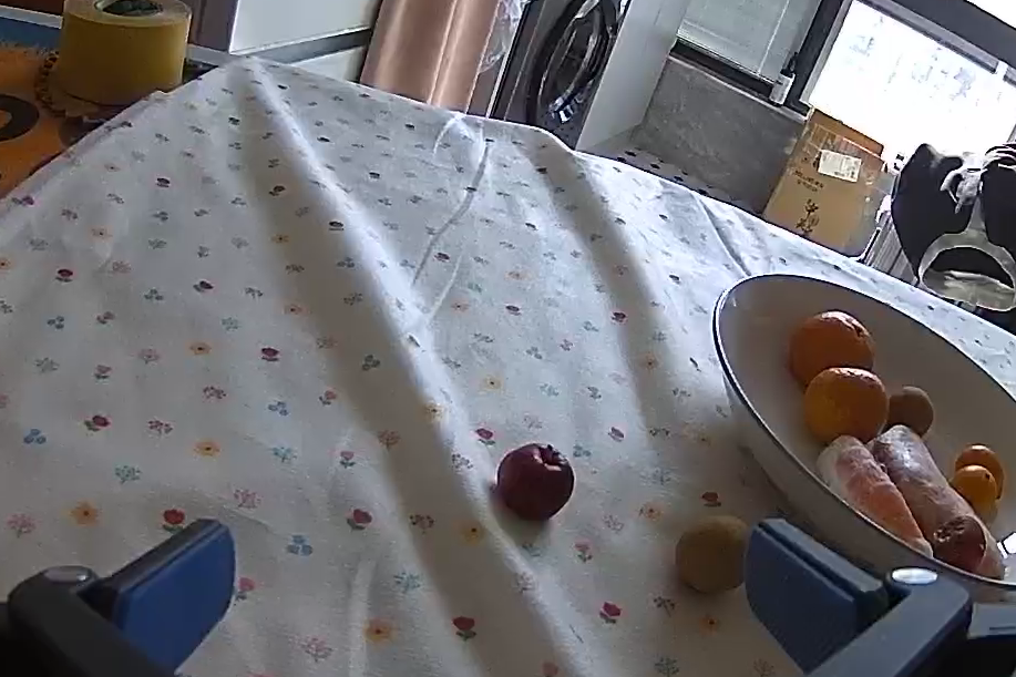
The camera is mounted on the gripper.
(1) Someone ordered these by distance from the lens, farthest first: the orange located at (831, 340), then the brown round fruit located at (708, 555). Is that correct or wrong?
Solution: correct
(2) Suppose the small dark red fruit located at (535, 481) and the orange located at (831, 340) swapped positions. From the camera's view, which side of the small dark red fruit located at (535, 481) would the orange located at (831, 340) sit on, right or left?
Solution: left
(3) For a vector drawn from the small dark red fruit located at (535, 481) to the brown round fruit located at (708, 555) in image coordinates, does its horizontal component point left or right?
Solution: right
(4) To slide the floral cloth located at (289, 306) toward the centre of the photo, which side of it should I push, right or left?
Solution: left
